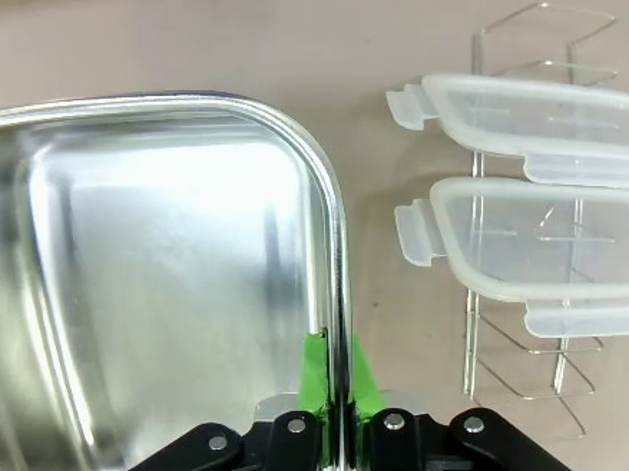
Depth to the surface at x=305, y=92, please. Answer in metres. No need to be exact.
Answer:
0.39 metres
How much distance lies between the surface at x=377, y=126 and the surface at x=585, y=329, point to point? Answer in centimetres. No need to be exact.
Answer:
22 centimetres
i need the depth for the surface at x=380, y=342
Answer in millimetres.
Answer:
418 millimetres
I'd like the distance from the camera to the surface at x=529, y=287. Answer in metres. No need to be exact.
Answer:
0.25 metres
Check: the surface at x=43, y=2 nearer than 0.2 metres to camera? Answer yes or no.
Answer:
no
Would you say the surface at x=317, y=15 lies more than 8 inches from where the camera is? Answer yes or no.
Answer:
yes
